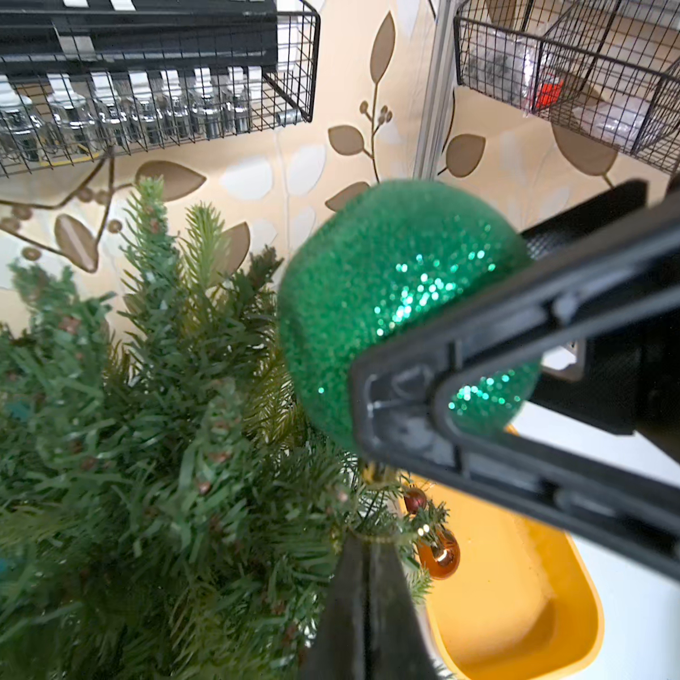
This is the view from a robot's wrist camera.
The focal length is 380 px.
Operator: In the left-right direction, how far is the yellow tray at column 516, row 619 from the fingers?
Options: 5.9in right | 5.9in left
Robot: 5.9in right
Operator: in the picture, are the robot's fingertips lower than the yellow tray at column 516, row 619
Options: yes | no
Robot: no
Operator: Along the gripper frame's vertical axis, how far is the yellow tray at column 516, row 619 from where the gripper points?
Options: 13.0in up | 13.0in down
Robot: 13.0in down
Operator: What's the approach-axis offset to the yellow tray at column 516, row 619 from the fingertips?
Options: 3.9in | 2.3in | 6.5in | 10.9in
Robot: 6.5in
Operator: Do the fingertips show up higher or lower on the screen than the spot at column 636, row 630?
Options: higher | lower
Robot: higher
